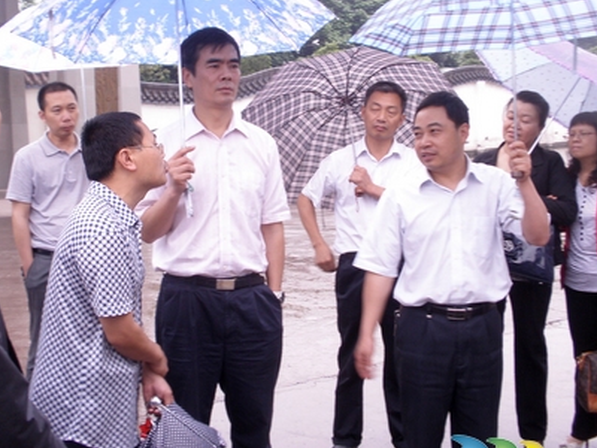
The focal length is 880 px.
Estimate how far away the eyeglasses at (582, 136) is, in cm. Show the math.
Edge pixels: (568, 134), (595, 136)
True span ≈ 12.3 cm
Apparent span = sqrt((595 - 568)^2 + (136 - 134)^2) = 27 px
Distance = focal length * true span / apparent span = 880 * 12.3 / 27 = 400.9 cm
